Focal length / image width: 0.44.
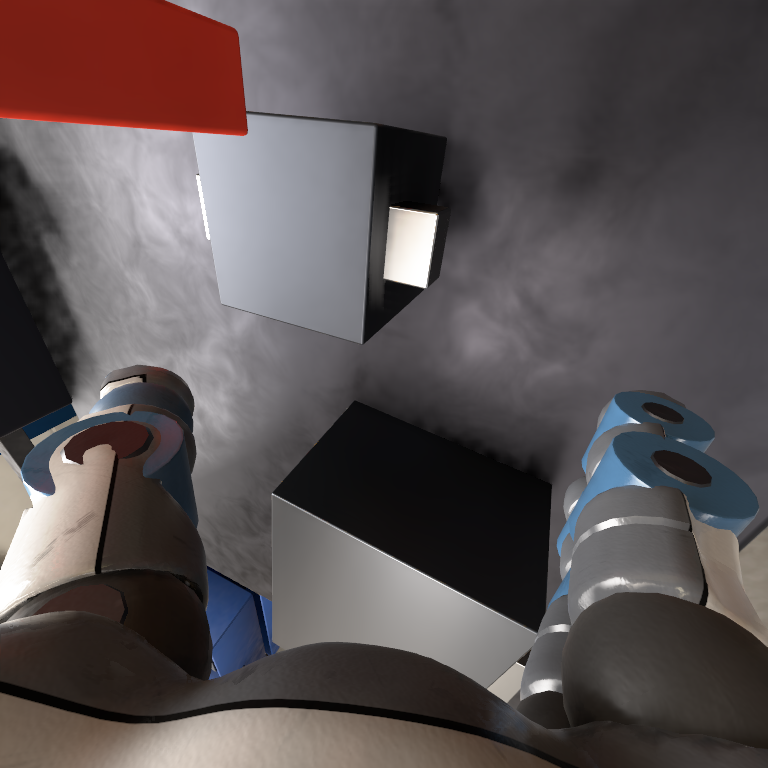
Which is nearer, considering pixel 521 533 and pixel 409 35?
pixel 409 35

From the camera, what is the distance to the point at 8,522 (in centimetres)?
221.9

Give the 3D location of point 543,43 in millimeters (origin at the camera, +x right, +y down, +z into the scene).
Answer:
(101, -215, 229)

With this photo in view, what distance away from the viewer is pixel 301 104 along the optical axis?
304mm

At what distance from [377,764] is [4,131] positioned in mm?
734

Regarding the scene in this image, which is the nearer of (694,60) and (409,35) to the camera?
(694,60)

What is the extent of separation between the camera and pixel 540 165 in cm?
26.0

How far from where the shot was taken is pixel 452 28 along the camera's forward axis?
0.243 m

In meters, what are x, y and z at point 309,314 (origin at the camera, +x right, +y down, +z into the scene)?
(-0.050, -0.047, 0.243)

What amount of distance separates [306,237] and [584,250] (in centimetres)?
20.7

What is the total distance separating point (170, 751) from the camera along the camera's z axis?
27mm

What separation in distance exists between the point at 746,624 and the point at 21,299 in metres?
0.927

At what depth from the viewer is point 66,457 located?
0.220ft

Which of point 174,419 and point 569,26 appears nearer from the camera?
point 174,419

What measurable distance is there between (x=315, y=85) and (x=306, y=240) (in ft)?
0.566

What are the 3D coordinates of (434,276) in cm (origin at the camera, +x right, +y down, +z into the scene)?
(3.3, -7.0, 23.7)

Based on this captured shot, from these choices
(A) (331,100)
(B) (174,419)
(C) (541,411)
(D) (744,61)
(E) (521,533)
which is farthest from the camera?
(C) (541,411)

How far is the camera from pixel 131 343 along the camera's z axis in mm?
577

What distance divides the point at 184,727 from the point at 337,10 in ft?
1.246

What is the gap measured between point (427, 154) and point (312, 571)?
0.372 m

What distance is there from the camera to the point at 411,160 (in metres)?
0.223

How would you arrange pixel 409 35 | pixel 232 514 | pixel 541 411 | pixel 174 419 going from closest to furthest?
pixel 174 419 → pixel 409 35 → pixel 541 411 → pixel 232 514

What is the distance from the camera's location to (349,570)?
32.8cm
